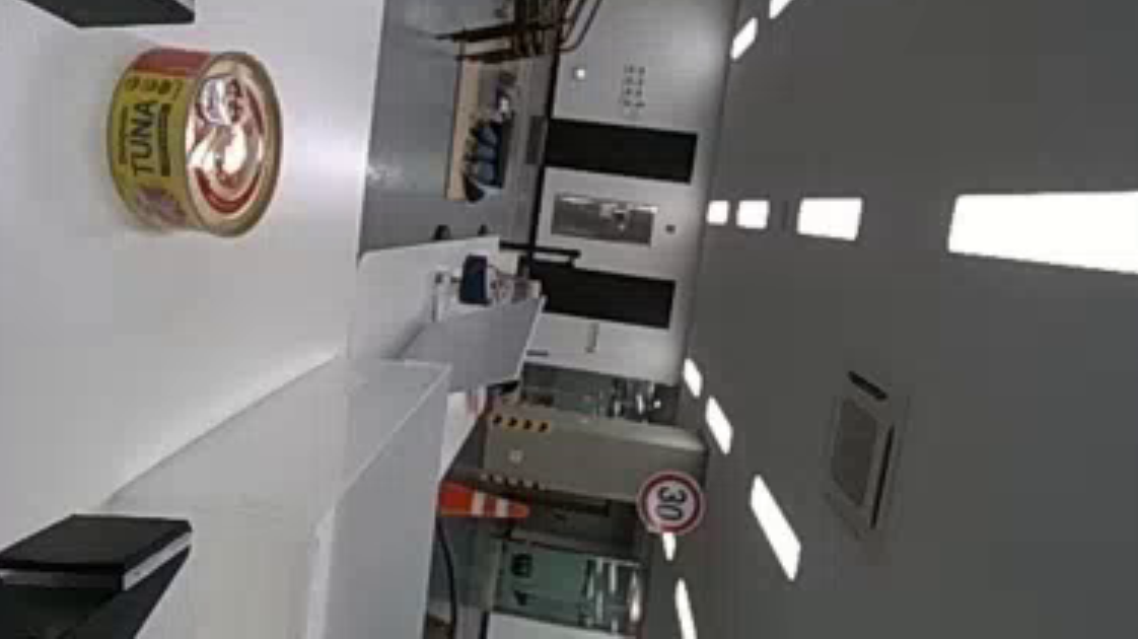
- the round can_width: 7.5 cm
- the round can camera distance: 24.5 cm
